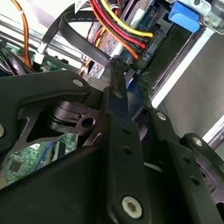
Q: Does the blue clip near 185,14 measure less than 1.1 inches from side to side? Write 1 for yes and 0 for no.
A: 1
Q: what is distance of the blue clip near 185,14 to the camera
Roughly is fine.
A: roughly 5 inches
